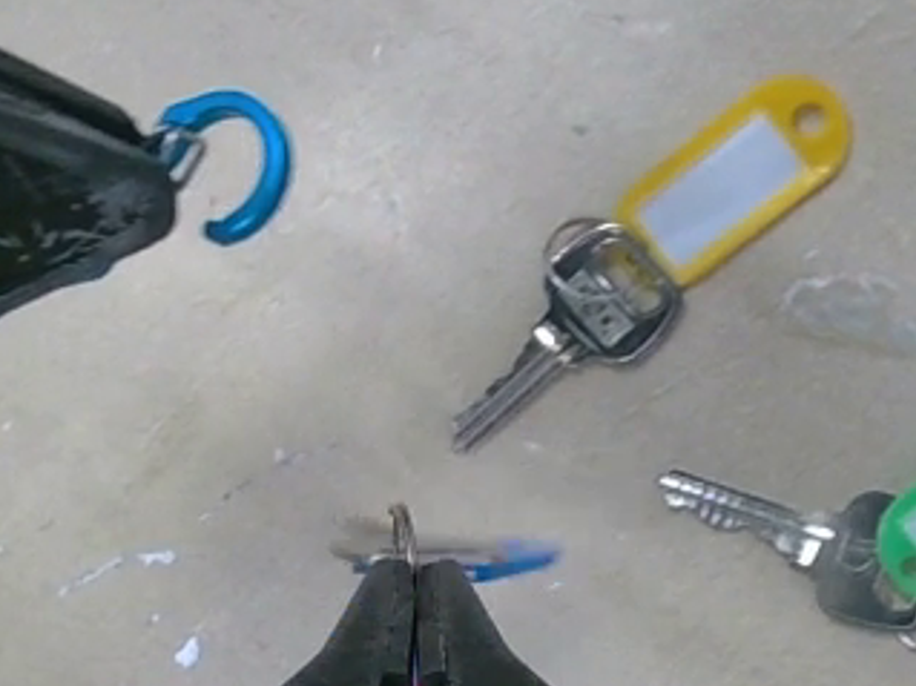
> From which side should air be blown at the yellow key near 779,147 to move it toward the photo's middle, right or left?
right
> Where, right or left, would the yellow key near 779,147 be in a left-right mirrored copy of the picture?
left
